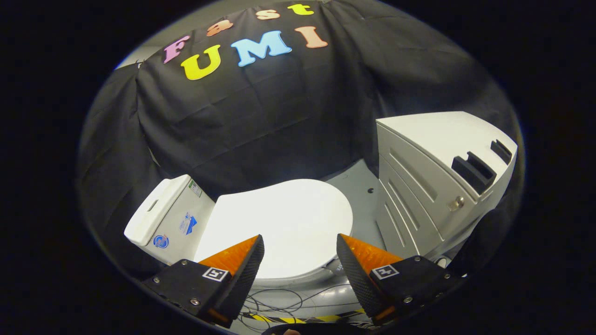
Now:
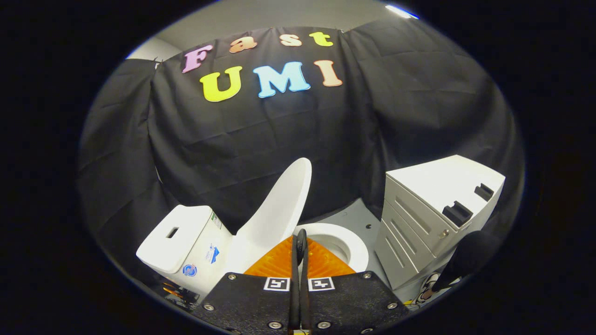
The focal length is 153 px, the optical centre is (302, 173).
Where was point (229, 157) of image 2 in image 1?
[217, 126]
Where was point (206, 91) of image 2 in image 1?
[188, 72]
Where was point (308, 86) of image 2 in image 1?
[289, 49]
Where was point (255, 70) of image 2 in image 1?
[233, 45]
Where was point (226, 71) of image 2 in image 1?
[205, 52]
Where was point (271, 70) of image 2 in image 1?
[249, 41]
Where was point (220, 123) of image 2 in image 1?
[204, 97]
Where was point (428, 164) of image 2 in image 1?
[425, 114]
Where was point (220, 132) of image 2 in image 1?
[204, 105]
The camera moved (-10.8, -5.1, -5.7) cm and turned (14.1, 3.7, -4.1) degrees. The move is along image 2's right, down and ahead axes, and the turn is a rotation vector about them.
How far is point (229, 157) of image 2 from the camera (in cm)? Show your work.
Match in image 1: (217, 126)
Lens distortion: too large to triangulate
Estimated depth ~ 92.0 cm
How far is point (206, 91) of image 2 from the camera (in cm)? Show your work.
Match in image 1: (188, 72)
Lens distortion: too large to triangulate
Estimated depth ~ 76.3 cm
